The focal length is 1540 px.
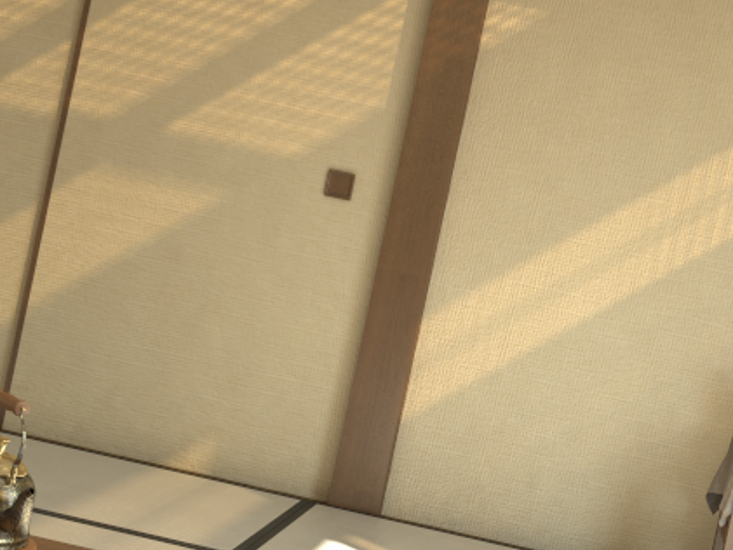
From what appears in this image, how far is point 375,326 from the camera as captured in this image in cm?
563

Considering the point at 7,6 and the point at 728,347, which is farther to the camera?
the point at 7,6

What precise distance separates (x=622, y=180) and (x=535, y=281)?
1.59 feet

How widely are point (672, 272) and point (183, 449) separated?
1.92 m

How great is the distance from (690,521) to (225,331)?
72.4 inches

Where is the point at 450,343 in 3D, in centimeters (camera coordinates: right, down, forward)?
(31, 25, 565)

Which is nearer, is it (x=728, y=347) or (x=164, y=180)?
(x=728, y=347)

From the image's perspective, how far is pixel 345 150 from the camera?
18.8 ft

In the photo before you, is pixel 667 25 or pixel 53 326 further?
pixel 53 326

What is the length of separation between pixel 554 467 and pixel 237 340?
1.26 meters

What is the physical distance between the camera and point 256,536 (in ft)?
16.4

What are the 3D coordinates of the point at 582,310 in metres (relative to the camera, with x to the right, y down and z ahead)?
(0.78, 0.13, 5.56)

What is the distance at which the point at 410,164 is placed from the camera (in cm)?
559

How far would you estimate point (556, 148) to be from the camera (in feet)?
18.3

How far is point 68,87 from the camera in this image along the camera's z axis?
5909 mm

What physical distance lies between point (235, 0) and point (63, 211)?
1.01m

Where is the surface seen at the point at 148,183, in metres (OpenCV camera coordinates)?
(-0.80, -0.34, 5.86)

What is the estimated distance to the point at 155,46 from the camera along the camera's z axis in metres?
5.84

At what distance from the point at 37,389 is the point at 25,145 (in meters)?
0.91

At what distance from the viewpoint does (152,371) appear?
5871 millimetres

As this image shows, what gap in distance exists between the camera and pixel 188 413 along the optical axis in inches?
230
